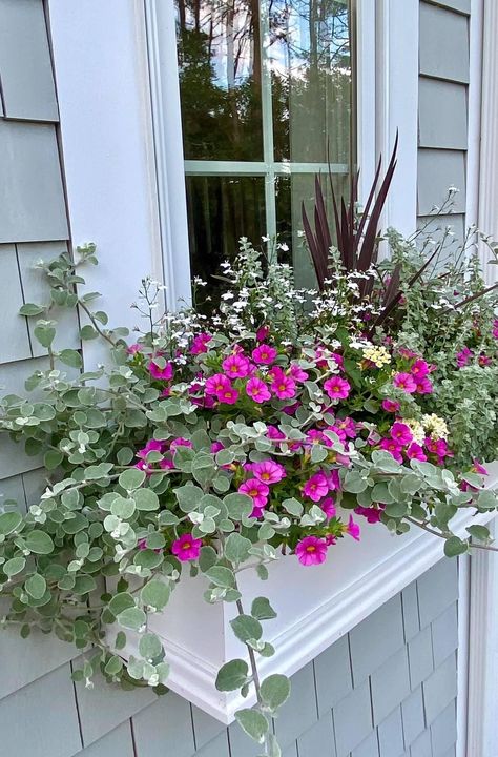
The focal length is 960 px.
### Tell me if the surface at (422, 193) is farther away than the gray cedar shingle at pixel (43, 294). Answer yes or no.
yes

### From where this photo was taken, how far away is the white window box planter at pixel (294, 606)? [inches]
That's 50.2 in.

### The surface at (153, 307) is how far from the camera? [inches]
52.7 in from the camera.

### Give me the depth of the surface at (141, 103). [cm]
The depth is 129.3 cm.

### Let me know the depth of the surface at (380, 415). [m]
About 1.284 m.

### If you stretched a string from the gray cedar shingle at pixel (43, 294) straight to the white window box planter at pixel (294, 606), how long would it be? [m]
Roughly 0.526 m in a straight line.

